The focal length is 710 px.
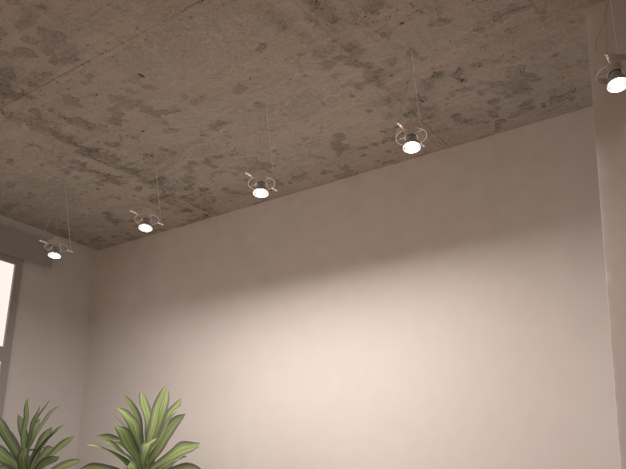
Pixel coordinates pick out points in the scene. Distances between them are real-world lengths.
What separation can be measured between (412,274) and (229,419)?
1.47m

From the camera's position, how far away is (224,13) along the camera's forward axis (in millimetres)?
3013

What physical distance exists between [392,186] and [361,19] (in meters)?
1.26

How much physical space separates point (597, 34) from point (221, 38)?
60.0 inches

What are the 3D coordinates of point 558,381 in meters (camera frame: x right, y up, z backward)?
(1.12, -0.67, -3.14)

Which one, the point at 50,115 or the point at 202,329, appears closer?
the point at 50,115

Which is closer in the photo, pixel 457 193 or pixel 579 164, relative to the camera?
pixel 579 164

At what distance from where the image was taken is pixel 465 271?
3618mm

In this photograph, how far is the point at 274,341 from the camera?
4250 millimetres

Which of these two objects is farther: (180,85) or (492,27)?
(180,85)

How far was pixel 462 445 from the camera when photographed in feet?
10.9

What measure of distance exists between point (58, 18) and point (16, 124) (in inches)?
39.8

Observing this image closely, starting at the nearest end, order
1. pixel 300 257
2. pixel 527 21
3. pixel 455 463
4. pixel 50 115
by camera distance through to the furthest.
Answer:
pixel 527 21 < pixel 455 463 < pixel 50 115 < pixel 300 257

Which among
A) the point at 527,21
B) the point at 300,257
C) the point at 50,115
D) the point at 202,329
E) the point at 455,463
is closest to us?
the point at 527,21

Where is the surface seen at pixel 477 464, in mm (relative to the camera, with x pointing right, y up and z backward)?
(780, -1090, -3233)

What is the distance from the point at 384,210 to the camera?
13.3ft

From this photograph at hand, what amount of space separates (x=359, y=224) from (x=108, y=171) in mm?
1536

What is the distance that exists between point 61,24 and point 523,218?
2259 millimetres

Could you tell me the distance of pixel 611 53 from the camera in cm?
275

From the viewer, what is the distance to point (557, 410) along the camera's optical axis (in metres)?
3.10

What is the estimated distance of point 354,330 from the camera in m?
3.92

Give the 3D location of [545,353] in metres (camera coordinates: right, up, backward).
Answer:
(1.08, -0.55, -3.22)

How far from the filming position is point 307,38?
10.3ft
